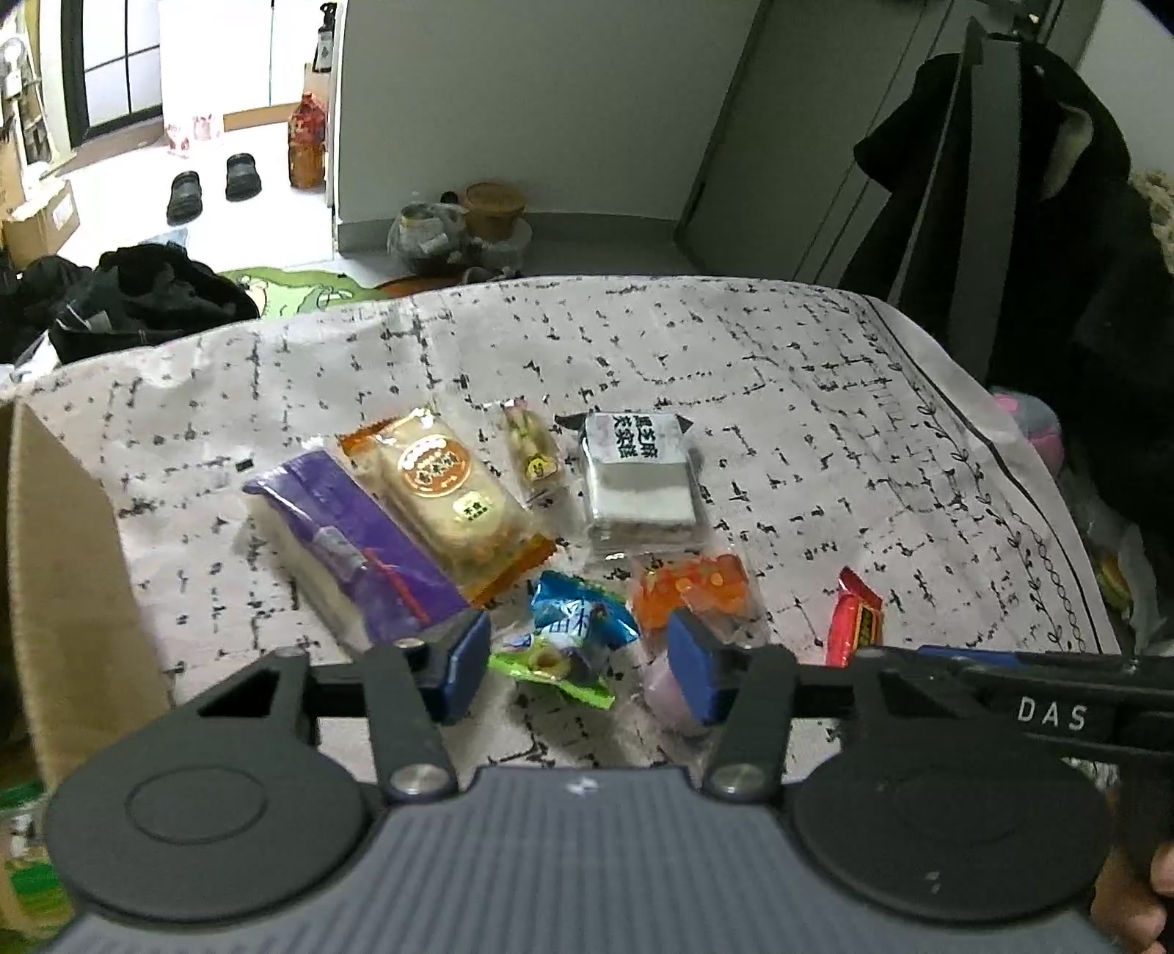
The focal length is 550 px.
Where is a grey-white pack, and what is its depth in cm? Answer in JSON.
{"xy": [639, 478], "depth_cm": 24.6}
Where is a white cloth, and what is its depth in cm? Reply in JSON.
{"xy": [734, 353], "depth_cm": 33.0}
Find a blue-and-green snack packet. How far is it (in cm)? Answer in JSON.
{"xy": [573, 639], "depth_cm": 19.0}
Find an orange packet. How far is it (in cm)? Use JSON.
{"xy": [694, 588], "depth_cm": 21.8}
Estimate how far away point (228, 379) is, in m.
0.257
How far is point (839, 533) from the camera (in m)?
0.271
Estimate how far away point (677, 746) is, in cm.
19.7
